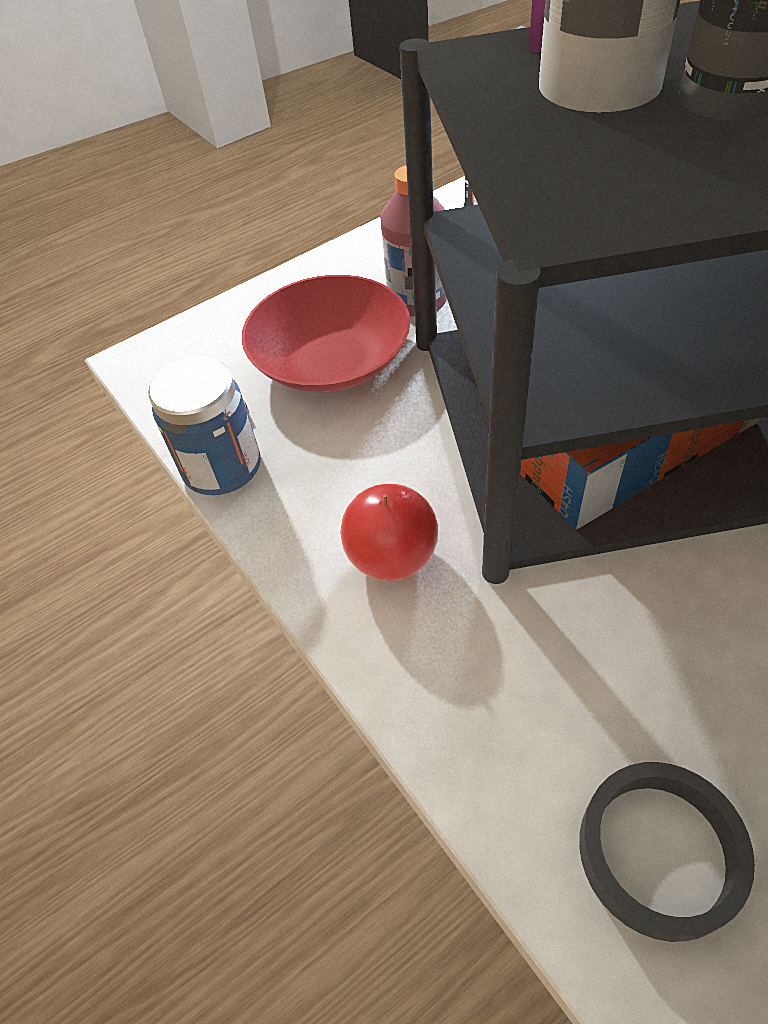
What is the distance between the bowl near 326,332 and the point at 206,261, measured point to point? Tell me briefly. Best guess: 168.2 centimeters.
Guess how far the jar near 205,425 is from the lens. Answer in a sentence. It's 57.6 centimeters away.
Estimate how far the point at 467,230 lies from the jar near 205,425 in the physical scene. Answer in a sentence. It comes to 26.7 centimeters.
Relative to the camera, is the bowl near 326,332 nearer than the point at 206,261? yes
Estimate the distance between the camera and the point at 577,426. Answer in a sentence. I'd say 46.9 centimeters.
